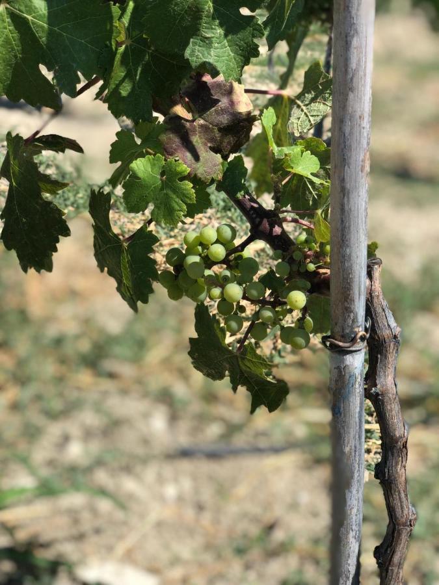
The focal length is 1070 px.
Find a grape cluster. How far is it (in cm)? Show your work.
Pixel: (243, 283)
Endpoints: (166, 257), (305, 303)
Apparent span = √((305 - 166)² + (303 - 257)²) = 146 px
Actual span ≈ 11.2 cm
Distance = focal length · actual span / apparent span = 1070 · 11.2 / 146 = 82.1 cm
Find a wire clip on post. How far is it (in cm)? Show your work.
Pixel: (351, 344)
Endpoints: (326, 348), (369, 334)
Apparent span = √((369 - 326)² + (348 - 334)²) = 45 px
Actual span ≈ 3.5 cm
Distance = focal length · actual span / apparent span = 1070 · 3.5 / 45 = 83.2 cm
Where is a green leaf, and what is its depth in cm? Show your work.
Pixel: (123, 253)
Endpoints: (92, 191), (146, 301)
Apparent span = √((146 - 92)² + (301 - 191)²) = 123 px
Actual span ≈ 9.3 cm
Distance = focal length · actual span / apparent span = 1070 · 9.3 / 123 = 80.9 cm
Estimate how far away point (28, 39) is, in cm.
78.4
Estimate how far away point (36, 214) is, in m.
0.831
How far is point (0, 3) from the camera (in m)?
0.781
